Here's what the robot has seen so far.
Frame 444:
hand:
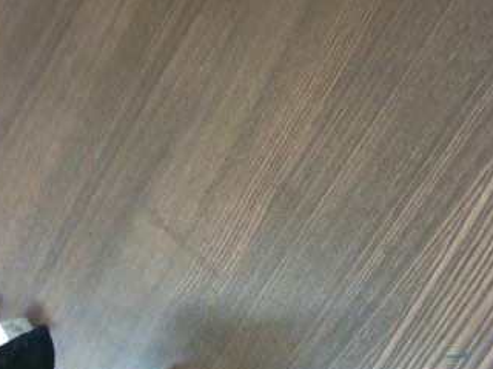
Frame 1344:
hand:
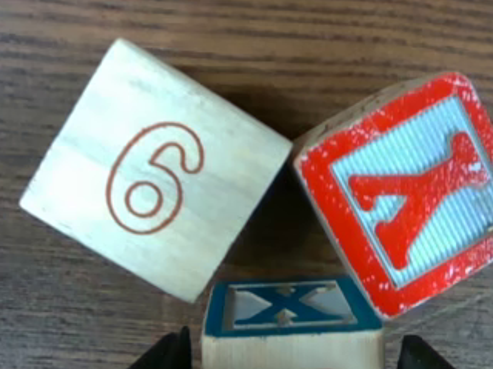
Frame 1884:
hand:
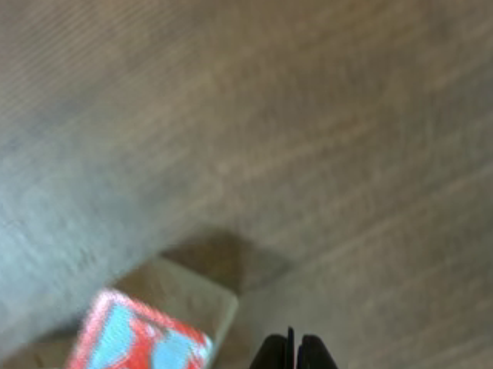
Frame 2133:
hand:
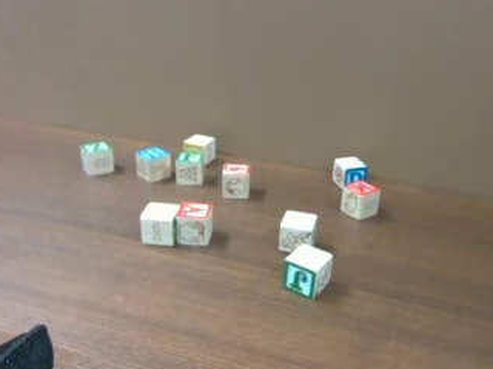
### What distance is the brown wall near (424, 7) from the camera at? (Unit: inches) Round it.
21 in or so.

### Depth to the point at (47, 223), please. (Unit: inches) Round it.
I'd say 20 in.

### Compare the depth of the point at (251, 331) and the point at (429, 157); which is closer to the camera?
The point at (251, 331), I think.

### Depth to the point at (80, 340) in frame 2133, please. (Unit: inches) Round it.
Around 14 in.

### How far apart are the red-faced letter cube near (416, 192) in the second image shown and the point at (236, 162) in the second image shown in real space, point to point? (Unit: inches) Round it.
I'd say 1 in.

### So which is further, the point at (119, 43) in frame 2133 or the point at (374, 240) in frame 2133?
It's the point at (119, 43) in frame 2133.

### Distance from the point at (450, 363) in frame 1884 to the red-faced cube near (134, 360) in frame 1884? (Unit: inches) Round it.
Around 3 in, point to point.

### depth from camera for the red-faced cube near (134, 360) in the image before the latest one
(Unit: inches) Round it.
It's 5 in away.

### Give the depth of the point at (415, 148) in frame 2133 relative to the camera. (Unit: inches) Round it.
Its depth is about 23 in.

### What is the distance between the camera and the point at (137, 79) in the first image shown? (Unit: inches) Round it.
Roughly 17 in from the viewpoint.

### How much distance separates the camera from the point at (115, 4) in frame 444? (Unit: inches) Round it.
That's 18 in.

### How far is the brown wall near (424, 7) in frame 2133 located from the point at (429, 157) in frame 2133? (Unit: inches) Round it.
roughly 7 in

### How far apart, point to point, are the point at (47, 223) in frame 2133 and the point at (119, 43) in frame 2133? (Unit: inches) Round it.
It's about 11 in.

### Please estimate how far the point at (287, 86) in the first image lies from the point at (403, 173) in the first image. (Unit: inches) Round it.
roughly 4 in

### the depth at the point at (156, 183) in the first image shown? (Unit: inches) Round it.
16 in.

